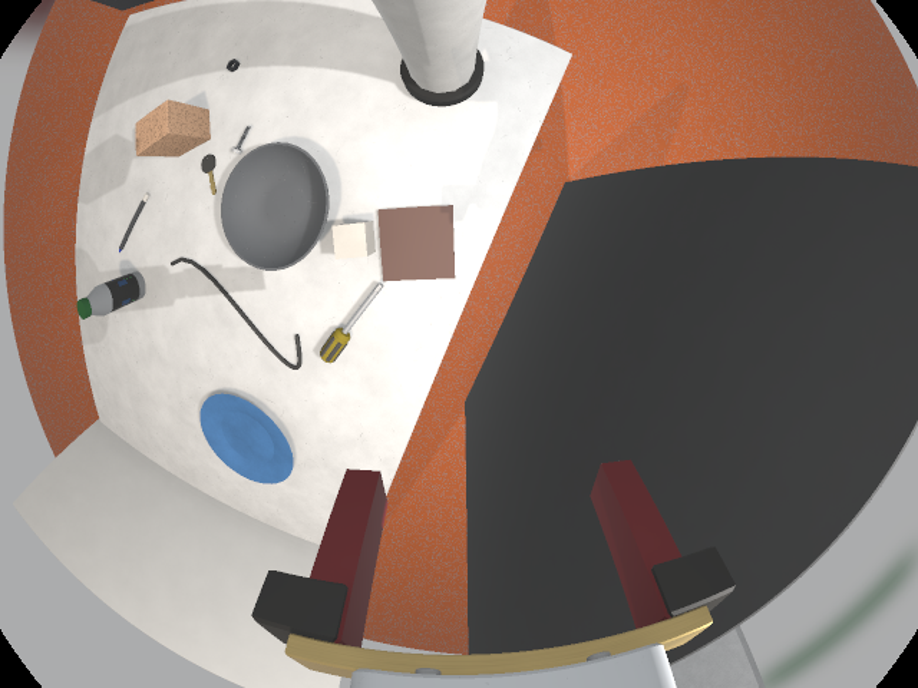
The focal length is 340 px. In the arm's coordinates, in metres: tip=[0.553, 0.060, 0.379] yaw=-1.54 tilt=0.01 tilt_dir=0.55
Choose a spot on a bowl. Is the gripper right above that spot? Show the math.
Bowl: pixel (274, 207)
Where the gripper would land: (470, 282)
Error right in the picture ≈ -0.235 m
Error up in the picture ≈ 0.106 m
Picture right, in the arm's axes = (cos(yaw), sin(yaw)) = (cos(-1.54), sin(-1.54)) = (0.031, -1.000)
Picture up, in the arm's axes = (-sin(yaw), cos(yaw)) = (1.000, 0.031)
Move = error right × picture right + error up × picture up = -0.235 × (0.031, -1.000) + 0.106 × (1.000, 0.031) = (0.099, 0.238) m
Goal = tip + move = (0.553, 0.060) + (0.099, 0.238) = (0.652, 0.298) m
Length of the move = √(0.099² + 0.238²) = 0.258 m
Lined up (within 0.02 m)? 0.258 ≥ 0.02, so no
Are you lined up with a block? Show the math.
Block: pixel (353, 240)
Where the gripper would land: (470, 282)
Error right in the picture ≈ -0.123 m
Error up in the picture ≈ 0.058 m
Picture right, in the arm's axes = (cos(yaw), sin(yaw)) = (cos(-1.54), sin(-1.54)) = (0.031, -1.000)
Picture up, in the arm's axes = (-sin(yaw), cos(yaw)) = (1.000, 0.031)
Move = error right × picture right + error up × picture up = -0.123 × (0.031, -1.000) + 0.058 × (1.000, 0.031) = (0.054, 0.125) m
Goal = tip + move = (0.553, 0.060) + (0.054, 0.125) = (0.607, 0.185) m
Length of the move = √(0.054² + 0.125²) = 0.136 m
Lined up (within 0.02 m)? 0.136 ≥ 0.02, so no
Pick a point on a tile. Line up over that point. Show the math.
Tile: pixel (416, 242)
Where the gripper would land: (470, 282)
Error right in the picture ≈ -0.060 m
Error up in the picture ≈ 0.048 m
Picture right, in the arm's axes = (cos(yaw), sin(yaw)) = (cos(-1.54), sin(-1.54)) = (0.031, -1.000)
Picture up, in the arm's axes = (-sin(yaw), cos(yaw)) = (1.000, 0.031)
Move = error right × picture right + error up × picture up = -0.060 × (0.031, -1.000) + 0.048 × (1.000, 0.031) = (0.046, 0.061) m
Goal = tip + move = (0.553, 0.060) + (0.046, 0.061) = (0.599, 0.121) m
Length of the move = √(0.046² + 0.061²) = 0.076 m
Lined up to begin with (within 0.02 m)? 0.076 ≥ 0.02, so no
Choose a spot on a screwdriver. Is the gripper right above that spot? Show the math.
Screwdriver: pixel (343, 333)
Where the gripper would land: (470, 282)
Error right in the picture ≈ -0.155 m
Error up in the picture ≈ -0.055 m
Picture right, in the arm's axes = (cos(yaw), sin(yaw)) = (cos(-1.54), sin(-1.54)) = (0.031, -1.000)
Picture up, in the arm's axes = (-sin(yaw), cos(yaw)) = (1.000, 0.031)
Move = error right × picture right + error up × picture up = -0.155 × (0.031, -1.000) + (-0.055) × (1.000, 0.031) = (-0.060, 0.153) m
Goal = tip + move = (0.553, 0.060) + (-0.060, 0.153) = (0.493, 0.213) m
Length of the move = √((-0.060)² + 0.153²) = 0.164 m
Lined up (within 0.02 m)? 0.164 ≥ 0.02, so no
